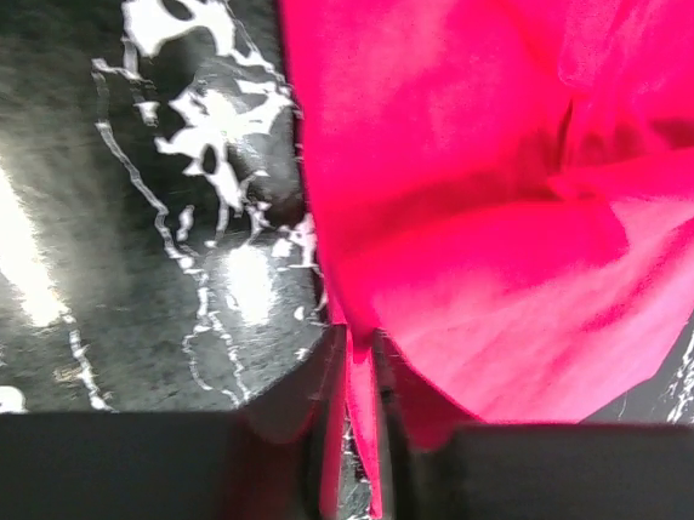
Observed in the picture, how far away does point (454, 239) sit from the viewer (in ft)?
0.611

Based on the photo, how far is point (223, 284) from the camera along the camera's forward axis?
174mm

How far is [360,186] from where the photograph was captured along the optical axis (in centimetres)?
17.7

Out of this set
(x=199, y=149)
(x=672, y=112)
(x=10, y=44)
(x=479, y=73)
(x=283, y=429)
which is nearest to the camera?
(x=283, y=429)

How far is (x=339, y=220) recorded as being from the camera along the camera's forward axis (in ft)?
0.586

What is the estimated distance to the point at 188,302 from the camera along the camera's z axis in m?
0.172

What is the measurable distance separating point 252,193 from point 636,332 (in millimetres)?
252

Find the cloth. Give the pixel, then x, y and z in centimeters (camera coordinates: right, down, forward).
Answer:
[496,221], at (6.2, -1.6, 19.3)

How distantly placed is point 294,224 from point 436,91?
2.82 inches

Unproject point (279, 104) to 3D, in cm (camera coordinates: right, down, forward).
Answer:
(-2.2, -5.0, 15.5)

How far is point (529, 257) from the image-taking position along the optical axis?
194mm

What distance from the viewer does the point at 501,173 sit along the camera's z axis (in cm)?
20.0

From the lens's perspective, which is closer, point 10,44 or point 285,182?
point 10,44

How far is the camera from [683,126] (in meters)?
0.222

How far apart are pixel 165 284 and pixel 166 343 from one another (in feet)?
0.081

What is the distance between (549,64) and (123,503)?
8.09 inches

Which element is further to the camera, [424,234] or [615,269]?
[615,269]

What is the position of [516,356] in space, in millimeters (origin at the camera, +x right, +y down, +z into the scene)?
(89, 51, 244)
